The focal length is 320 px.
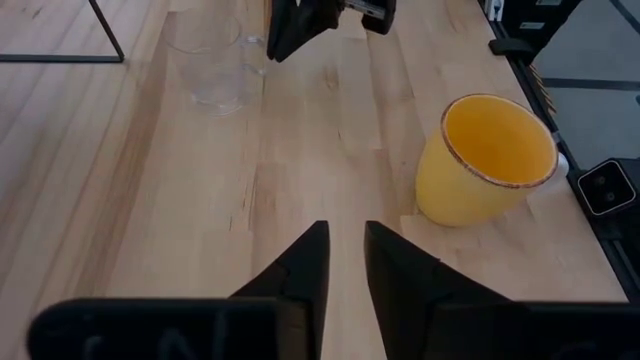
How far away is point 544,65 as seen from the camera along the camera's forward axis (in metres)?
1.86

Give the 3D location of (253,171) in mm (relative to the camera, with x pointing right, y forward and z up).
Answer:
(-70, 330, 13)

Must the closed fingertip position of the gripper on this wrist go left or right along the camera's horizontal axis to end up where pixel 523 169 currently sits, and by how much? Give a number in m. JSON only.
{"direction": "right", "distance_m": 0.151}

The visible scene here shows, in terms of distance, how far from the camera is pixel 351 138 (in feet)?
1.19

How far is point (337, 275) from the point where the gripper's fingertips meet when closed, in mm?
184

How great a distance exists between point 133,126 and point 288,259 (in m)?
0.34

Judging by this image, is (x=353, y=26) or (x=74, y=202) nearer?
(x=74, y=202)

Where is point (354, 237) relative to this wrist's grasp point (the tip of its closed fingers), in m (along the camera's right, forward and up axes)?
(0.020, 0.193, -0.031)

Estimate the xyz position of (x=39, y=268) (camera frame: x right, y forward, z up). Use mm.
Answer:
(-235, 266, -70)

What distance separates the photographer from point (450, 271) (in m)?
0.07

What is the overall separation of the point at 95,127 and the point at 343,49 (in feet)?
1.03

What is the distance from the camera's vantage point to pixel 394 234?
0.305 ft

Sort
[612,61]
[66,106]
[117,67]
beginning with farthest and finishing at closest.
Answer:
[612,61] > [117,67] > [66,106]

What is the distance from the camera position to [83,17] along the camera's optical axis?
435 mm

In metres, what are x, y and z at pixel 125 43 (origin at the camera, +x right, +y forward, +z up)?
(-0.255, 0.415, 0.182)

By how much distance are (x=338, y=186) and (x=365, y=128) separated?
0.09 meters

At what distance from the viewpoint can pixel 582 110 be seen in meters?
1.69

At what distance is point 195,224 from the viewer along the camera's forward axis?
11.68 inches

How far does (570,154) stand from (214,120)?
0.41 m

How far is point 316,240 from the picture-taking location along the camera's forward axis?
3.44 inches

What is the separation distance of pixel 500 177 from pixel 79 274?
36.9cm

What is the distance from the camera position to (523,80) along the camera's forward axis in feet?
1.44

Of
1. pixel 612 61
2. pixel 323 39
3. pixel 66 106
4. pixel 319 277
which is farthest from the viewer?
pixel 612 61

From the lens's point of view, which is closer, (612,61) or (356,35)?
(356,35)

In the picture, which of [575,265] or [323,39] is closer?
[575,265]

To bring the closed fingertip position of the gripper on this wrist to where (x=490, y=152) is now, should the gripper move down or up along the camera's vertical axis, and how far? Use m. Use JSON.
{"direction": "up", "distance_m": 0.047}

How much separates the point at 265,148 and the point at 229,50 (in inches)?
6.60
